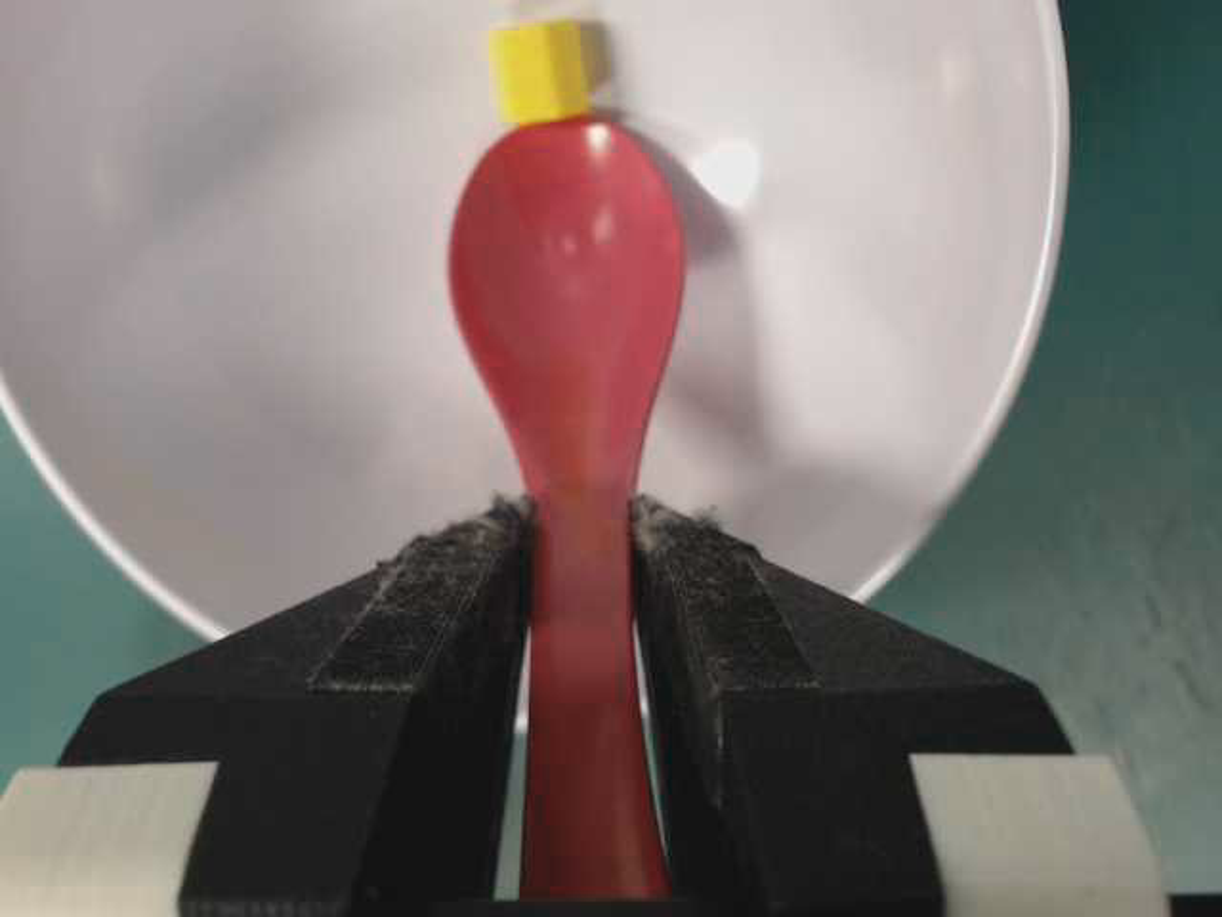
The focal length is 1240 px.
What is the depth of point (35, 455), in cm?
18.3
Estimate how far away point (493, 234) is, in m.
0.189
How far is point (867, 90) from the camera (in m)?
0.179
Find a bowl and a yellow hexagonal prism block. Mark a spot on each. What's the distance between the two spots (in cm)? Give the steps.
Bowl: pixel (231, 346), depth: about 20.8 cm
Yellow hexagonal prism block: pixel (547, 69), depth: about 19.4 cm
Gap across the image: about 6.8 cm
Depth gap = 20.8 - 19.4 = 1.4 cm
Straight-line distance = sqrt(gap across the image^2 + depth gap^2) = sqrt(6.8^2 + 1.4^2) = 6.9 cm
